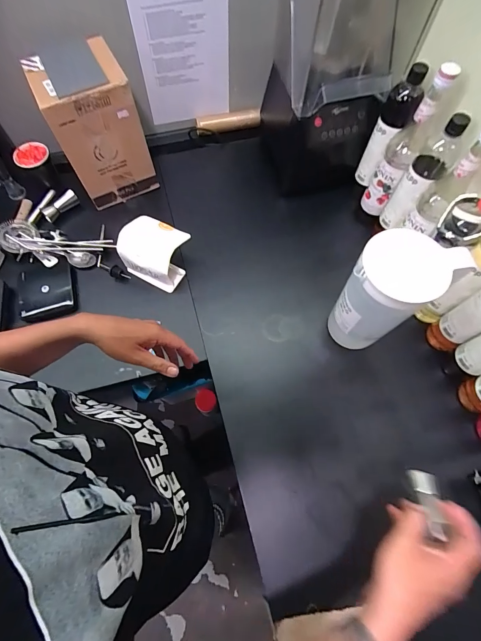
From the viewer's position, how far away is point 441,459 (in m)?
0.57

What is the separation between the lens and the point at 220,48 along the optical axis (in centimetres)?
79.5

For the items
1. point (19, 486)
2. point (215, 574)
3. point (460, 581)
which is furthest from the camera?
point (215, 574)

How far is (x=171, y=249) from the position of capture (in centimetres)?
66.5

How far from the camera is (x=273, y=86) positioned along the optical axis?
2.703 ft

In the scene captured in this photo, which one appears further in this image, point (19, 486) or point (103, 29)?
point (103, 29)

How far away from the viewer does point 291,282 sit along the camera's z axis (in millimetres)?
730

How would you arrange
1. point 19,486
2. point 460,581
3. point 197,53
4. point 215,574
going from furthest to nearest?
point 215,574, point 197,53, point 460,581, point 19,486

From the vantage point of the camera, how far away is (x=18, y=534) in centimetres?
17.8

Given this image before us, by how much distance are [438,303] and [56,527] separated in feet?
2.26

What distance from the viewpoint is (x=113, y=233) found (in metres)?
0.84

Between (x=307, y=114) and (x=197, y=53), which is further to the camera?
(x=197, y=53)

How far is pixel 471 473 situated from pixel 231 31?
1060mm

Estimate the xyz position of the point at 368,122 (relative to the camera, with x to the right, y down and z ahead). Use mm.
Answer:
(284, -440, 741)

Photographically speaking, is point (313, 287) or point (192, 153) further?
point (192, 153)

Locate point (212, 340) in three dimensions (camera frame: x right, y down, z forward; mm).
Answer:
(-61, 46, 681)

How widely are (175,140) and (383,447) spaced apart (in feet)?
3.03

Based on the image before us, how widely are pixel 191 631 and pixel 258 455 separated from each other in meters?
1.10

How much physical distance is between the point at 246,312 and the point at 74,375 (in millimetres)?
373

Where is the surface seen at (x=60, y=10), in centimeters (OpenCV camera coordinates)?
(-33.9, -57.8, 61.6)

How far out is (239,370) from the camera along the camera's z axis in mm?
658

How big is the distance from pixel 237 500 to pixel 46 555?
4.382ft

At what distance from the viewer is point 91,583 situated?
0.659 ft
